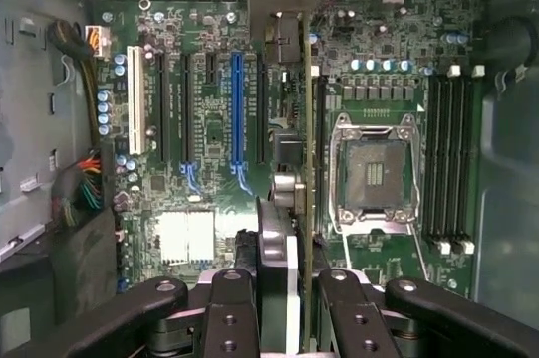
Q1. What width must the gripper clear to close on the CPU socket? Roughly is fine.
A1. 74 mm.

Q2. In three-dimensional space, how far apart are the CPU socket at column 373, row 178 and the motherboard at column 193, row 108? Roughly is fine.
A2. 161 mm.

